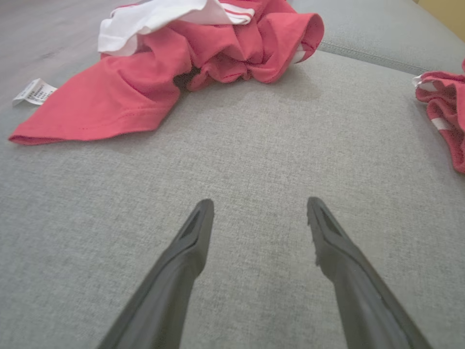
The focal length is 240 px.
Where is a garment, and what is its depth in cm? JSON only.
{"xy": [114, 101], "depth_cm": 17.0}
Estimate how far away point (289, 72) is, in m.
0.27
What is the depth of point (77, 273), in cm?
12.4
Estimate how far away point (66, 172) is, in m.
0.16
